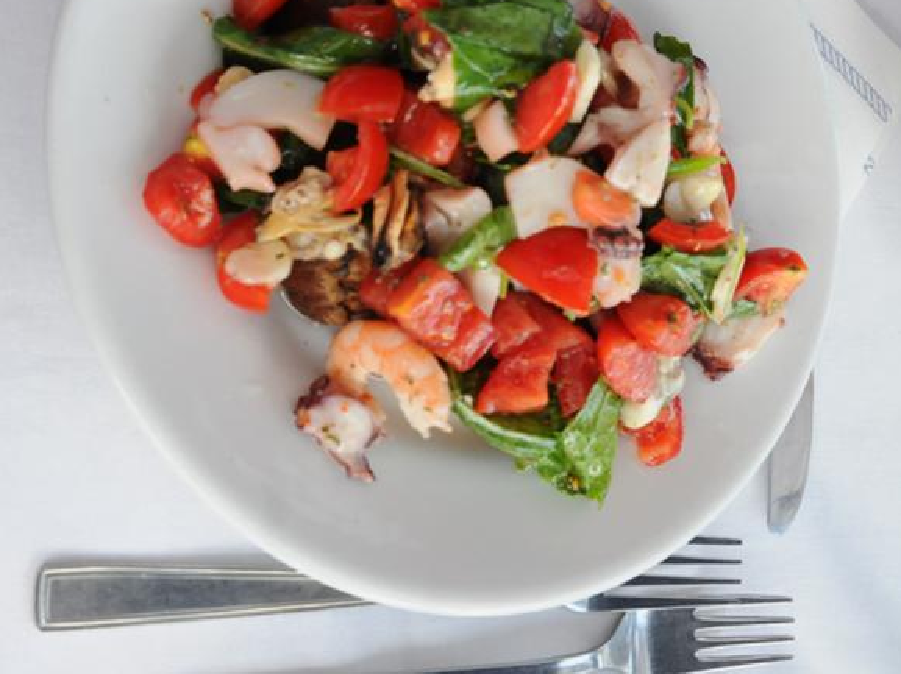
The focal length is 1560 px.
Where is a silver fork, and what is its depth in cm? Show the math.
Location: (288, 593)
Edge pixels: (38, 599), (775, 599)
Apparent size = 775 - 38 = 737 px
Actual size ≈ 20.0 cm
Distance from the camera = focal length * actual size / apparent size = 1560 * 20.0 / 737 = 42.3 cm
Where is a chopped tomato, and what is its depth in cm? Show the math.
Location: (553, 266)
Edge pixels: (508, 245), (591, 283)
Apparent size = sqrt((591 - 508)^2 + (283 - 245)^2) = 91 px
Actual size ≈ 2.3 cm
Distance from the camera = focal length * actual size / apparent size = 1560 * 2.3 / 91 = 39.4 cm
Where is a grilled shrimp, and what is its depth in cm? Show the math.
Location: (392, 370)
Edge pixels: (336, 334), (447, 409)
Apparent size = sqrt((447 - 336)^2 + (409 - 334)^2) = 134 px
Actual size ≈ 3.4 cm
Distance from the camera = focal length * actual size / apparent size = 1560 * 3.4 / 134 = 39.6 cm
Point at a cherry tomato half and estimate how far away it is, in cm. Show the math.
Location: (183, 202)
Edge pixels: (161, 164), (210, 244)
Apparent size = sqrt((210 - 161)^2 + (244 - 164)^2) = 94 px
Actual size ≈ 2.3 cm
Distance from the camera = focal length * actual size / apparent size = 1560 * 2.3 / 94 = 38.2 cm
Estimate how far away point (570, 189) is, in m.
0.40
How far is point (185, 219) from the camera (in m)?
0.38
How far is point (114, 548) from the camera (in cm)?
42.5
